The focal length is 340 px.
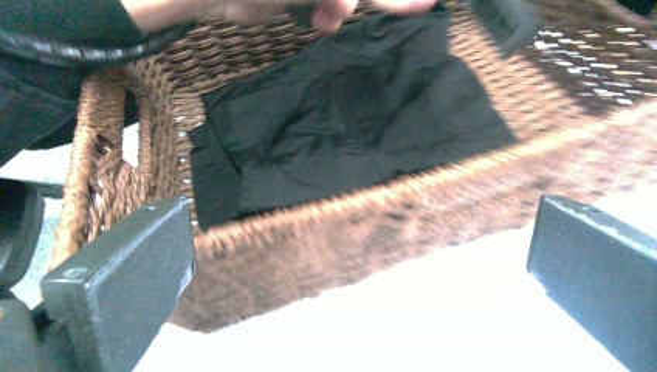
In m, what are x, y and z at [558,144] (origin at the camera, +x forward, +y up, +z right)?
(0.146, 0.018, 0.101)

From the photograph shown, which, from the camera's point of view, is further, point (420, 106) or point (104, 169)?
point (420, 106)

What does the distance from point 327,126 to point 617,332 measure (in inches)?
9.82

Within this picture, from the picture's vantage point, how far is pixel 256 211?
0.25 metres

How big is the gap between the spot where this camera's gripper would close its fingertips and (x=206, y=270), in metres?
0.08

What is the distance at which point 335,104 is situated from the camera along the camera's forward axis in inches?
12.07

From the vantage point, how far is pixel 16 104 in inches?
7.80

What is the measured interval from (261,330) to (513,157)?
0.596ft

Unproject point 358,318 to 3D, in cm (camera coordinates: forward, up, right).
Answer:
(21.9, -8.7, 2.0)

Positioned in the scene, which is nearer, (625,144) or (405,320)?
(625,144)

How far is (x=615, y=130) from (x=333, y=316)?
183 millimetres

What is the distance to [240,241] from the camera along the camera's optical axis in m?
0.13

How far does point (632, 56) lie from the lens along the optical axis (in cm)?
25.8

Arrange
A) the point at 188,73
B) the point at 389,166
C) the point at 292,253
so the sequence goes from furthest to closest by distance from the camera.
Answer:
the point at 188,73 → the point at 389,166 → the point at 292,253

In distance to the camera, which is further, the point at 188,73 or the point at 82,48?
the point at 188,73

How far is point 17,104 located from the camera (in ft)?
0.65

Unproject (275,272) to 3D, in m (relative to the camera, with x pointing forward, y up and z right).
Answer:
(0.171, -0.044, -0.027)

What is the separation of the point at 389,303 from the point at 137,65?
0.27 meters

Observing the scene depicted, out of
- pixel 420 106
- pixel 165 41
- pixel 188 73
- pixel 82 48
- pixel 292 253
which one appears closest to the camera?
pixel 292 253

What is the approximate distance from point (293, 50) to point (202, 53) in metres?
0.09

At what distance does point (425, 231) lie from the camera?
0.19m

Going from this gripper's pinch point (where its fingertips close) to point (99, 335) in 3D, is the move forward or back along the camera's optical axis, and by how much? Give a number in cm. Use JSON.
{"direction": "back", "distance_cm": 5.7}

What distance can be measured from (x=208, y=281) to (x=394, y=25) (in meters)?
0.31

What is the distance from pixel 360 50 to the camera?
34.4cm

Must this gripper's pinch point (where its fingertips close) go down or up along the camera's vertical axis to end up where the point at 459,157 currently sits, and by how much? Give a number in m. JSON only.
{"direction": "up", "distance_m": 0.027}

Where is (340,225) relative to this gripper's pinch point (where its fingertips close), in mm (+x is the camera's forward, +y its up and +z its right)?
(32, -11, -4)

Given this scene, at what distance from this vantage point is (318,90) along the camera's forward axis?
31.9cm
